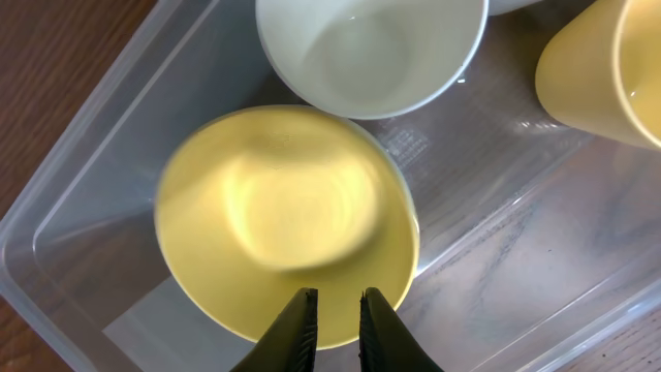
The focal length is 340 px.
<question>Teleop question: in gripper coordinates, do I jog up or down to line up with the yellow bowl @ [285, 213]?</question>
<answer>down</answer>
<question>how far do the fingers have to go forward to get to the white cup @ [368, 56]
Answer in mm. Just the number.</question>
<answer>131</answer>
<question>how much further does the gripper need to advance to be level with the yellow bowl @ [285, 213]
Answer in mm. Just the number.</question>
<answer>99</answer>
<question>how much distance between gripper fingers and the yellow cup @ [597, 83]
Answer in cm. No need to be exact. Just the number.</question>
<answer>12</answer>
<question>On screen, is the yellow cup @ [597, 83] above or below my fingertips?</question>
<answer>Above.</answer>
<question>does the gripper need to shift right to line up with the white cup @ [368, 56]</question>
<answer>Yes.</answer>
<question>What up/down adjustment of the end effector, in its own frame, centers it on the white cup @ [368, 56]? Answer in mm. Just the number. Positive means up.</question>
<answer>55</answer>
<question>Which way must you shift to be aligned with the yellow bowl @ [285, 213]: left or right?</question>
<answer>left</answer>
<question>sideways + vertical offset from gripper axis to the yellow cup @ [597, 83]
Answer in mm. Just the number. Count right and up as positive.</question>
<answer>[96, 53]</answer>
